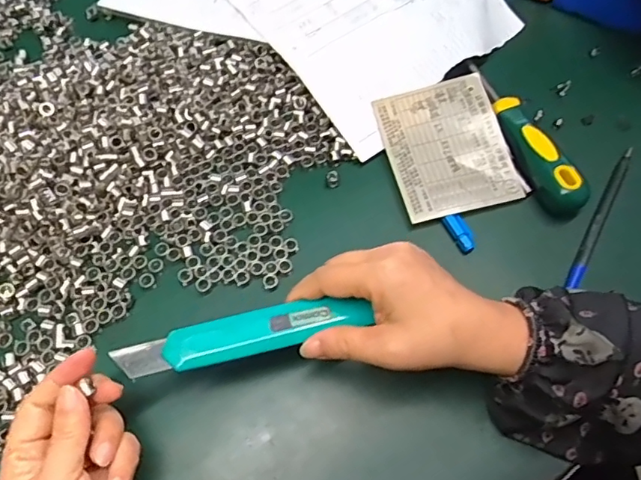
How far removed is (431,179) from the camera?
15.98 inches

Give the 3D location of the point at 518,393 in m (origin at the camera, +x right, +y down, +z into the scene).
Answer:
(0.116, 0.090, 0.314)

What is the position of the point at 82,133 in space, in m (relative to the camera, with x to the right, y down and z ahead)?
(-0.184, -0.083, 0.415)

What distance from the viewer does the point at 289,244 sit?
15.33 inches

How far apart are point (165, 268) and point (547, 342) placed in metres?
0.26

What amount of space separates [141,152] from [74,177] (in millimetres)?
52

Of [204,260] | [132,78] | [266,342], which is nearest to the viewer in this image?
[266,342]

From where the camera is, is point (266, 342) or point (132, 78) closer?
point (266, 342)

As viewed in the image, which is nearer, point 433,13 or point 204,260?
point 204,260

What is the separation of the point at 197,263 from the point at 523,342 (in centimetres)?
22.3

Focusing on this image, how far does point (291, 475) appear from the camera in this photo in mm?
331

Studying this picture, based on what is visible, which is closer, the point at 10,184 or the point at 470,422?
the point at 470,422

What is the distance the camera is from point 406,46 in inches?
17.82

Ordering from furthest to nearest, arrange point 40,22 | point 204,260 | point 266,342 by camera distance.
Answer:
point 40,22 > point 204,260 > point 266,342

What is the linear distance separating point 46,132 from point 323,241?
23.1cm

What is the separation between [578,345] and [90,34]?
472 millimetres

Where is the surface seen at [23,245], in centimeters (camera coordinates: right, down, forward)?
(-21.4, 0.4, 38.6)

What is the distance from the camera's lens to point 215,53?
45.9 centimetres

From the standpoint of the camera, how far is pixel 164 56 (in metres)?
0.45

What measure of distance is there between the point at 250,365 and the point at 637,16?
440mm

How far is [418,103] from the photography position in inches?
16.82

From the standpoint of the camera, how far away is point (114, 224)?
39.8 cm

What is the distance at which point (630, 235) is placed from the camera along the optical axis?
2.007ft
